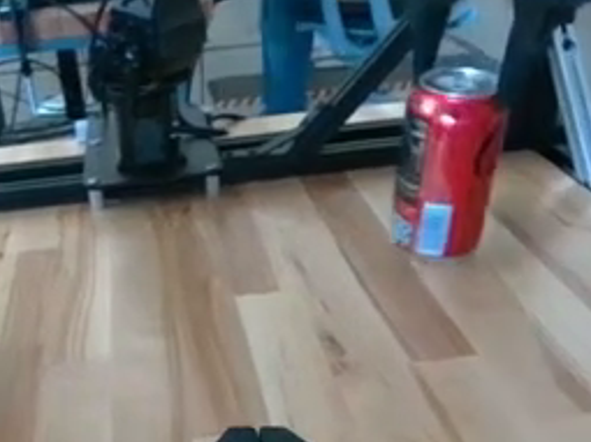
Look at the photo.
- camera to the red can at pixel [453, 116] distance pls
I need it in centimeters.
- 48.4 cm
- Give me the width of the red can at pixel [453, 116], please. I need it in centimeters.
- 6.3 cm
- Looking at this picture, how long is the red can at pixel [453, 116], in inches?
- 5.1 in
